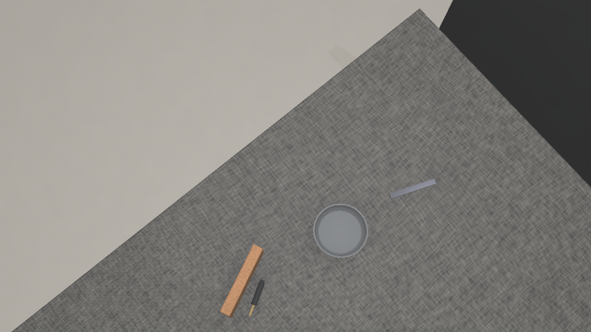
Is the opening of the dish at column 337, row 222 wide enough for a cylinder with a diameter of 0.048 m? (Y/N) Y.
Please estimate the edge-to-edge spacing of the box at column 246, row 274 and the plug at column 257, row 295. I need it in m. 0.014
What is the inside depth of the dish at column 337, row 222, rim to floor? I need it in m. 0.015
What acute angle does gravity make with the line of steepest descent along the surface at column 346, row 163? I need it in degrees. 90
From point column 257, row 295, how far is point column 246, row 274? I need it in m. 0.055
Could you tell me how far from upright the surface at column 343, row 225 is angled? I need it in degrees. 90
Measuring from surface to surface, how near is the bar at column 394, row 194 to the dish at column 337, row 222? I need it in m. 0.059
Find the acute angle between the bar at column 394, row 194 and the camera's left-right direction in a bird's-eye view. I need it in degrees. 19
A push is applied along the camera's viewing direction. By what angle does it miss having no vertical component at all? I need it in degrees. 76
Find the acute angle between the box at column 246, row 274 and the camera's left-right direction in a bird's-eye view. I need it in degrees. 64
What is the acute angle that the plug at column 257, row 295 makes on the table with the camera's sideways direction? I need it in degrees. 70
